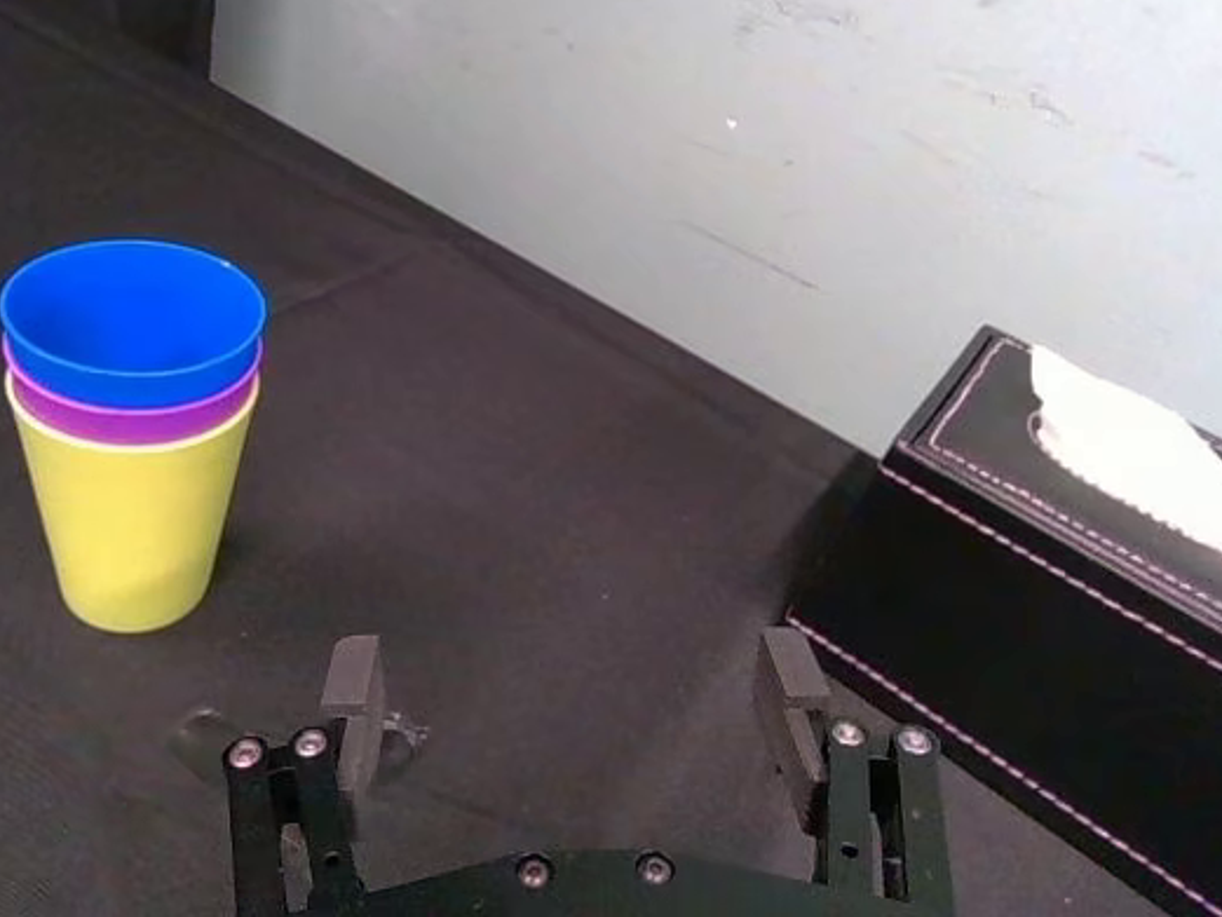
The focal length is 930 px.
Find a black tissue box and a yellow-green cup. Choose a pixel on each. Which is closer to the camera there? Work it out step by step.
Black tissue box: at (1005, 606), depth ~ 27.8 cm
Yellow-green cup: at (134, 512), depth ~ 24.0 cm
Compare the depths: 24.0 < 27.8
Closer: yellow-green cup
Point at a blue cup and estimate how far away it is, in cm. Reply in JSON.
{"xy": [123, 324], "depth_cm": 26.5}
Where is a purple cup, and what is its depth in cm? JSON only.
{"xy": [92, 423], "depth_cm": 22.0}
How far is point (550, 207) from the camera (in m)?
0.828
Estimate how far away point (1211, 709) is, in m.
0.251
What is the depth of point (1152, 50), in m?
0.532
